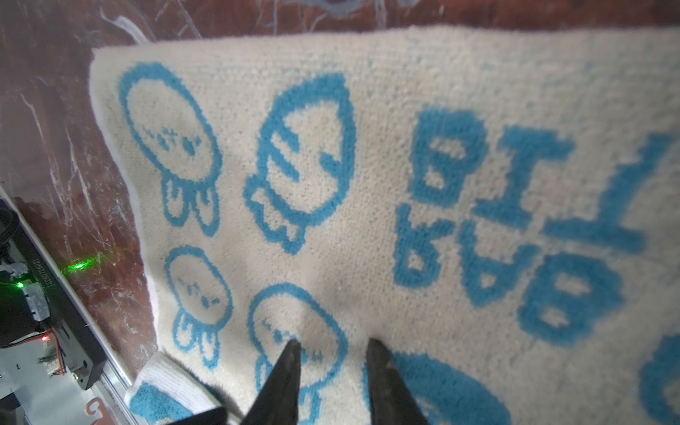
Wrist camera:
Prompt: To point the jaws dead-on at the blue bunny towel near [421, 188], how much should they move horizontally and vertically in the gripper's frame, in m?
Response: Go 0.029 m to the right and 0.061 m up.

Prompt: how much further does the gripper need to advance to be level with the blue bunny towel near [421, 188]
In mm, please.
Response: The blue bunny towel near [421, 188]: 8 mm.

